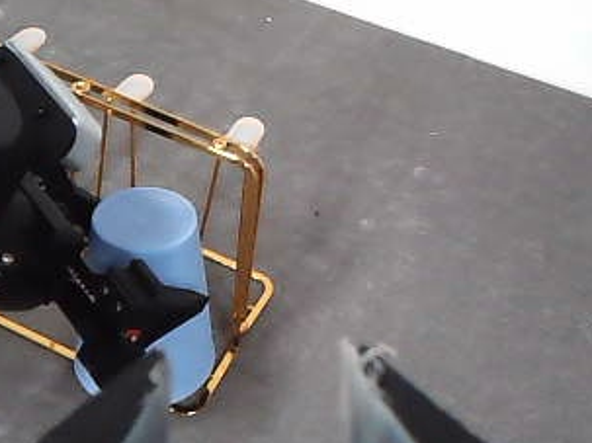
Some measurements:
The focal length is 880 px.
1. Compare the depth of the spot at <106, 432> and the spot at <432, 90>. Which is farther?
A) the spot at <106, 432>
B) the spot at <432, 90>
B)
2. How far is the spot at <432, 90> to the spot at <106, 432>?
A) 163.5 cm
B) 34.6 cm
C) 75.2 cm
C)
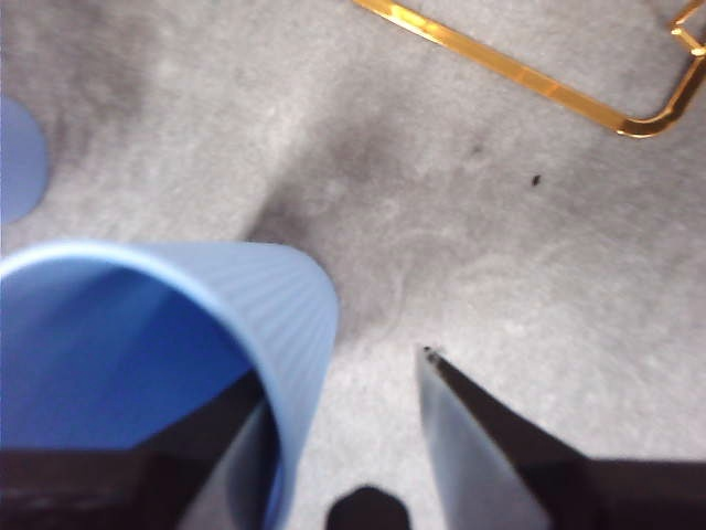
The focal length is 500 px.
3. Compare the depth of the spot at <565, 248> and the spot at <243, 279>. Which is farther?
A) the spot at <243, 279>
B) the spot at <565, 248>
B)
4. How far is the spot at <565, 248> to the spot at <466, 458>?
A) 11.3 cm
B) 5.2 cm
A)
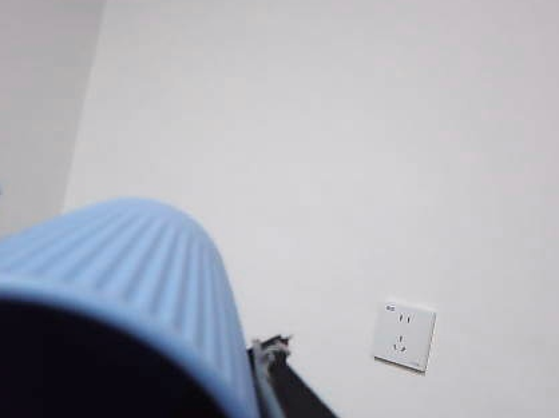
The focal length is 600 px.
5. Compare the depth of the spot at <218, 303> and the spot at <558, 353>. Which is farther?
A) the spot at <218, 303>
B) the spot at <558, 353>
B)
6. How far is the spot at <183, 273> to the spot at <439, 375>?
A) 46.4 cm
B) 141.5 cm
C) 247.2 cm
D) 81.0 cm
D)
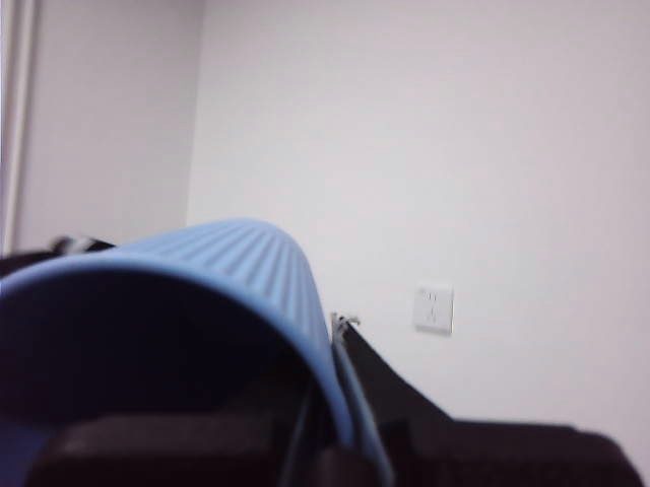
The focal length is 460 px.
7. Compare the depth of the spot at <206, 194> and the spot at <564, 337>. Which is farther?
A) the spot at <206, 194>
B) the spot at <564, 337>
A)
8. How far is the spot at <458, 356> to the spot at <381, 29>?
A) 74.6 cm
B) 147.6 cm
A)
